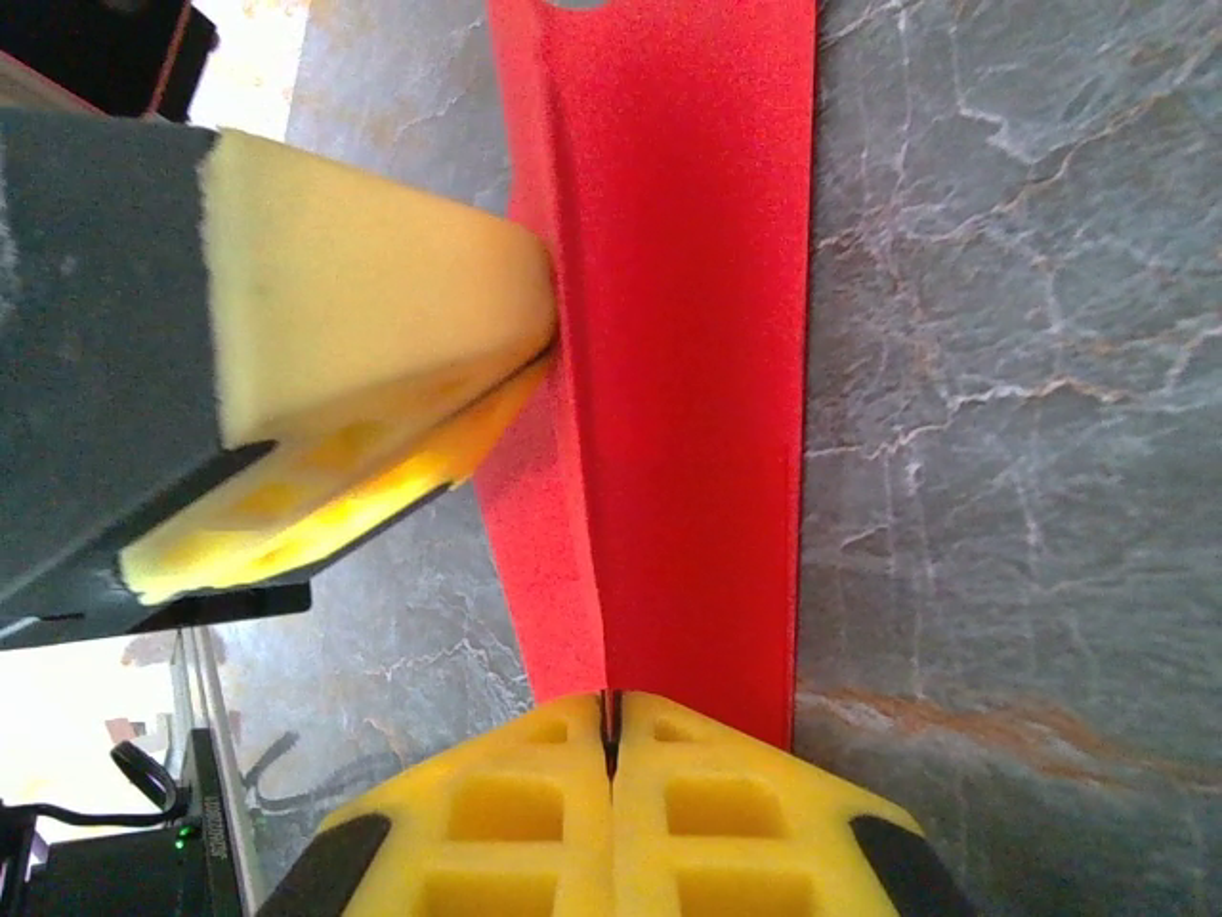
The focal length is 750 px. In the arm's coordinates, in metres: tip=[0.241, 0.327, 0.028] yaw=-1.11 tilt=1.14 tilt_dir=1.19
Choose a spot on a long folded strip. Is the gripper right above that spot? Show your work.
Long folded strip: pixel (669, 287)
Where the gripper would land: (703, 728)
Offset right in the image ≈ 0.005 m (measured in the arm's xy plane; from this camera angle, the point appears left of the landing spot)
Offset up in the image ≈ 0.061 m
Image right, in the arm's axes = (cos(yaw), sin(yaw)) = (cos(-1.11), sin(-1.11)) = (0.445, -0.896)
Image up, in the arm's axes = (-sin(yaw), cos(yaw)) = (0.896, 0.445)
Move = offset right × image right + offset up × image up = 0.005 × (0.445, -0.896) + 0.061 × (0.896, 0.445) = (0.057, 0.023) m
Target = tip + move = (0.241, 0.327) + (0.057, 0.023) = (0.298, 0.350) m
Length of the move = √(0.057² + 0.023²) = 0.061 m
Lined up (within 0.02 m)? 0.061 ≥ 0.02, so no
